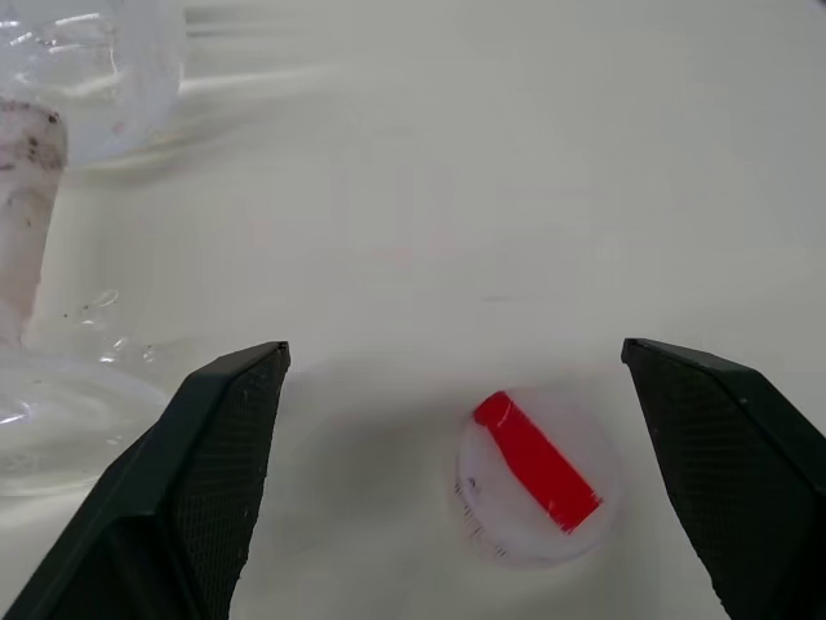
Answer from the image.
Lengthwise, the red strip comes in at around 3.4 cm.
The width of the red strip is 1.1 cm.
